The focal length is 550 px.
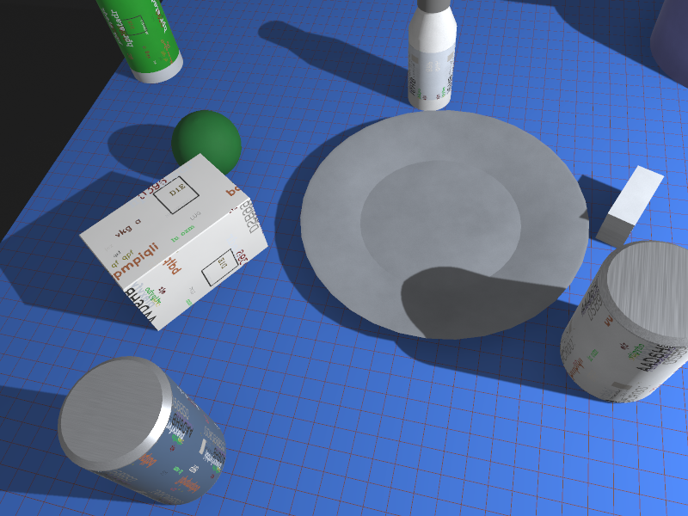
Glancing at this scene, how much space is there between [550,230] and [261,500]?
320 mm

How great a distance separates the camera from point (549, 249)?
468 millimetres

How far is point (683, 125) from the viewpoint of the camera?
0.54 m

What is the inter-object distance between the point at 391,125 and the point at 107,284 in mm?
311

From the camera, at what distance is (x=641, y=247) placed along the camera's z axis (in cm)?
35.0

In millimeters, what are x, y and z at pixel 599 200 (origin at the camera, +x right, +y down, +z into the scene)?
(233, -52, 505)

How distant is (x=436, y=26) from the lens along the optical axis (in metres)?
0.51

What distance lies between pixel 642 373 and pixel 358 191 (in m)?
0.28

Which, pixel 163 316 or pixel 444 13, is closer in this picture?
pixel 163 316

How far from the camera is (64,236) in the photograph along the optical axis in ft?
1.77

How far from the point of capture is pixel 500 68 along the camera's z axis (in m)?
0.61

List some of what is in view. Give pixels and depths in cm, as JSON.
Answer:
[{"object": "plate", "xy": [445, 224], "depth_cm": 50.2}, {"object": "can", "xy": [630, 323], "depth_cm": 32.5}, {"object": "box", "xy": [177, 239], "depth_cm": 43.6}]

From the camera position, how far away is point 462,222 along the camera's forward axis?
50.2cm

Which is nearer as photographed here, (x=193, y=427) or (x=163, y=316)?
(x=193, y=427)

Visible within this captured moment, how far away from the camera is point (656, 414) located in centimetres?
40.1

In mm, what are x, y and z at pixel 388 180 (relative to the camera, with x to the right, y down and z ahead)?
(43, -75, 536)

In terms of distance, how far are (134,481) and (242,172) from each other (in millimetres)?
325

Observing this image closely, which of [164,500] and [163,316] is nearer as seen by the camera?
[164,500]
